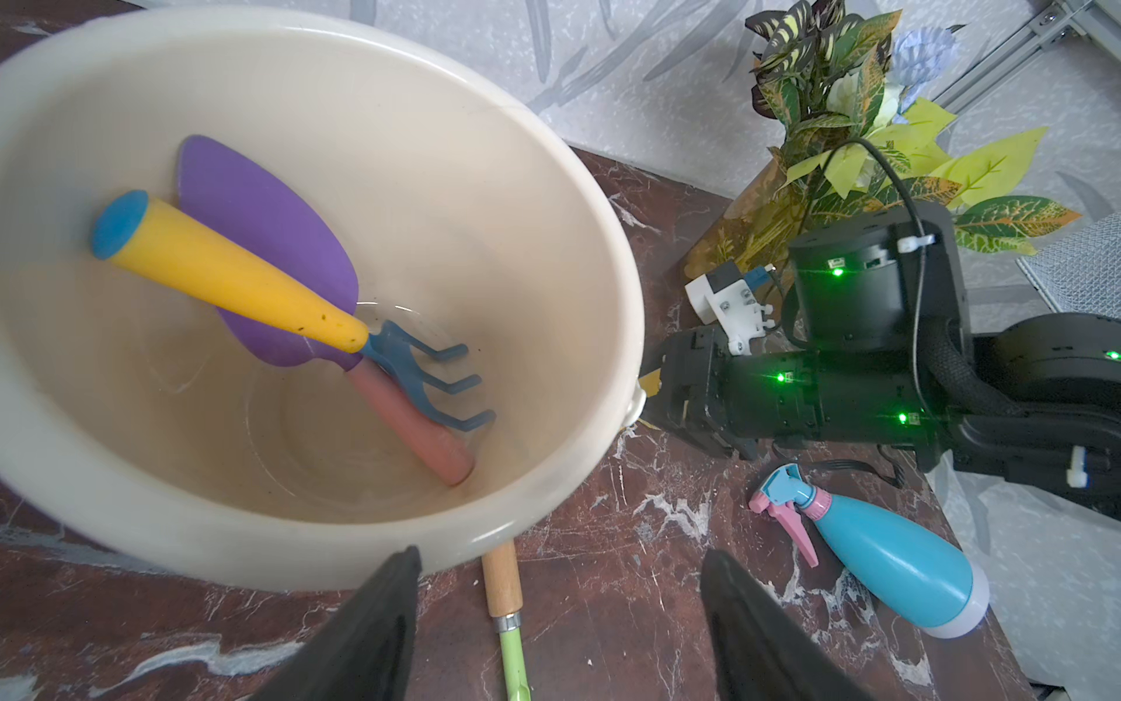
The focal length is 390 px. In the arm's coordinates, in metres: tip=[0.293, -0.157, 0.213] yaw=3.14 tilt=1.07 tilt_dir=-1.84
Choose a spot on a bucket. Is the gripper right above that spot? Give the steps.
Bucket: pixel (169, 485)
Spot straight below the gripper: (421, 590)
Offset right in the image ≈ -0.087 m
Offset up in the image ≈ 0.016 m
Image right, in the arm's axes = (cos(yaw), sin(yaw)) = (cos(3.14), sin(3.14)) = (-1.000, 0.002)
Image up, in the arm's axes = (-sin(yaw), cos(yaw)) = (-0.002, -1.000)
Move = offset right · image right + offset up · image up = -0.087 · (-1.000, 0.002) + 0.016 · (-0.002, -1.000) = (0.087, -0.016) m
New position = tip + move = (0.293, -0.157) + (0.087, -0.016) = (0.380, -0.173) m
Distance to move = √(0.087² + (-0.016)²) = 0.088 m
Lined up (within 0.02 m)? 0.088 ≥ 0.02, so no
